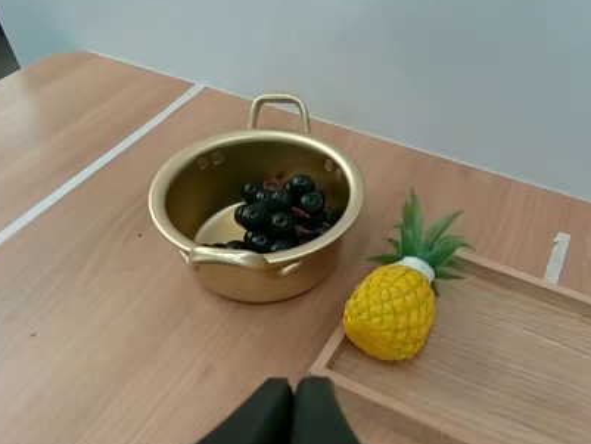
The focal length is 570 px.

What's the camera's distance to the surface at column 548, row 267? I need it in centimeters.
47.3
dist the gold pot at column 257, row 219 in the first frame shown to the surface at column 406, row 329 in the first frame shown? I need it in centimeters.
14.7
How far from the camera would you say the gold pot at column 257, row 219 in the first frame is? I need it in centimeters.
44.5
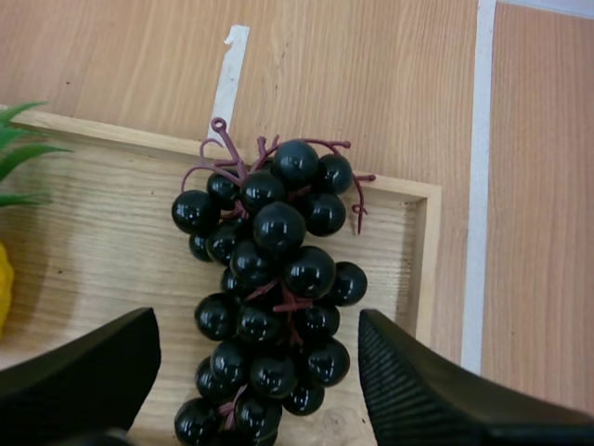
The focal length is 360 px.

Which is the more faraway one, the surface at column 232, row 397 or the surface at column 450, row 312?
surface at column 450, row 312
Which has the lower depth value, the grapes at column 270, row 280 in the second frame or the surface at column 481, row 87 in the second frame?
grapes at column 270, row 280 in the second frame
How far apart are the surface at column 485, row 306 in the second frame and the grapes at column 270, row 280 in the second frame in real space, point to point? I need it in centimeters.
13.8
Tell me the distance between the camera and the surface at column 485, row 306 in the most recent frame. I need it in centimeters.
21.0
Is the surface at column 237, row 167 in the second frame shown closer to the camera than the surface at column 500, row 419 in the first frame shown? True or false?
True
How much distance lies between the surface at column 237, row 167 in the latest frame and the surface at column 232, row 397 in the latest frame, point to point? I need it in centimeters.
10.7
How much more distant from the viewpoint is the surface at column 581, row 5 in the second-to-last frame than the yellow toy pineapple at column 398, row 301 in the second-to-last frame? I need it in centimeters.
6.5
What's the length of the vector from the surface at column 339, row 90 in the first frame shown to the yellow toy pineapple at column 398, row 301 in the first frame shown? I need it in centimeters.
31.1
